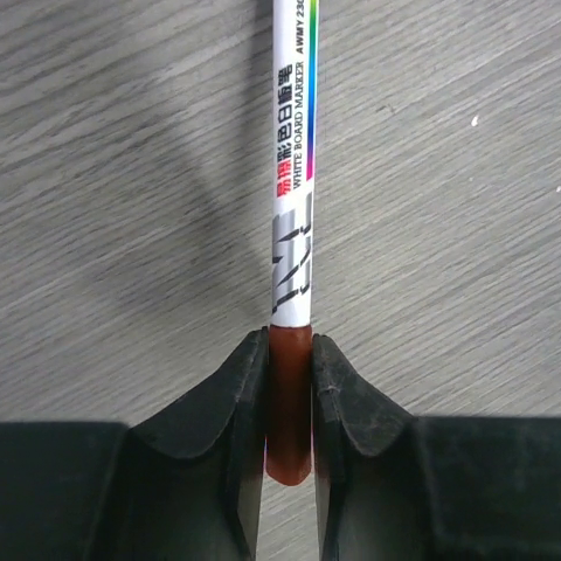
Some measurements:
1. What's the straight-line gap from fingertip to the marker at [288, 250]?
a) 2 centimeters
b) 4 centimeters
b
